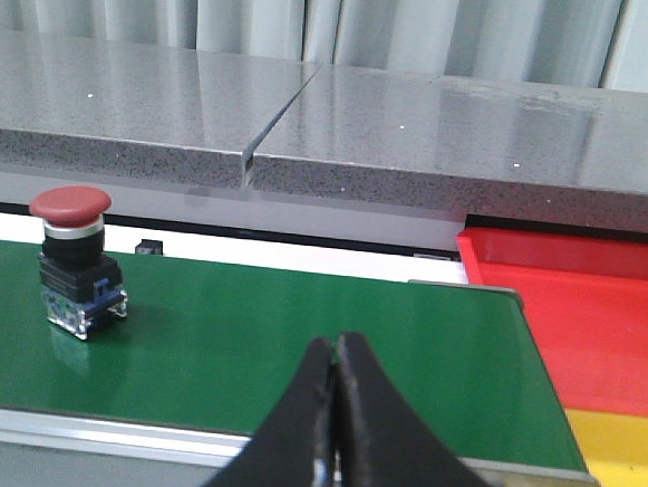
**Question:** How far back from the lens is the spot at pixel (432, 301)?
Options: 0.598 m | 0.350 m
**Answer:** 0.350 m

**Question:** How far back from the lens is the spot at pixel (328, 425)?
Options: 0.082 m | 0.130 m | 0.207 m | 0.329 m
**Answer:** 0.082 m

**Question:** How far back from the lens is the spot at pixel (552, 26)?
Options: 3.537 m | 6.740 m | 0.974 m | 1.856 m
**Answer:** 0.974 m

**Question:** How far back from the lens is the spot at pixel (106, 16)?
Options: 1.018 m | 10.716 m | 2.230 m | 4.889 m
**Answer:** 1.018 m

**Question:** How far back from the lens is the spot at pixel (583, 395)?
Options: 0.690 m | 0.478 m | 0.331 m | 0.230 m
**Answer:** 0.331 m

